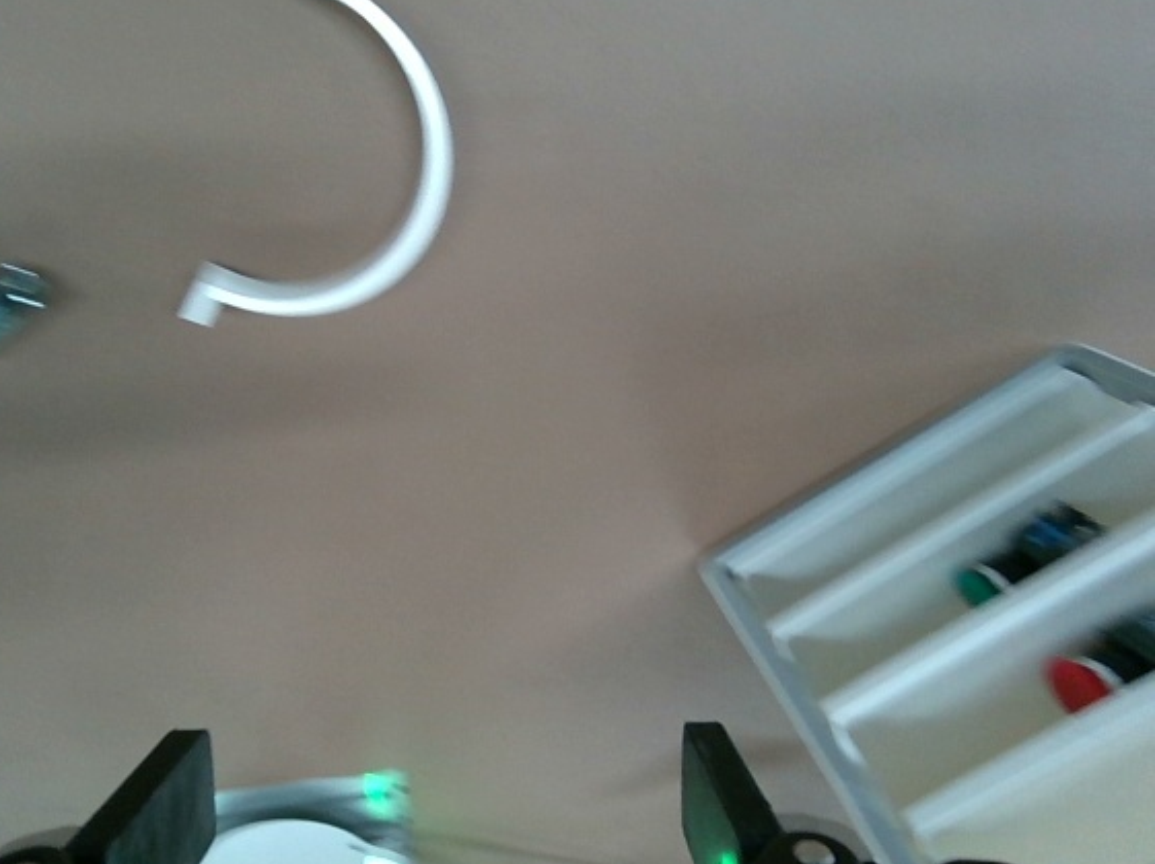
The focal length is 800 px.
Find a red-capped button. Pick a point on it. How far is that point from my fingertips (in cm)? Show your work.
Where the fingertips would meet: at (452, 744), depth ~ 16.4 cm
Red-capped button: at (1088, 673), depth ~ 40.4 cm
Ahead = object depth - fingertip depth = 40.4 - 16.4 = 24.0 cm
Right of the fingertips ~ 30.9 cm
Down from the fingertips ~ 5.6 cm
Total distance = sqrt(ahead**2 + right**2 + down**2) = sqrt(24.0**2 + 30.9**2 + 5.6**2) = 39.5 cm
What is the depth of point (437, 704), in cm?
58.9
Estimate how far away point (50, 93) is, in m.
0.368
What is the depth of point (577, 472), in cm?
50.9
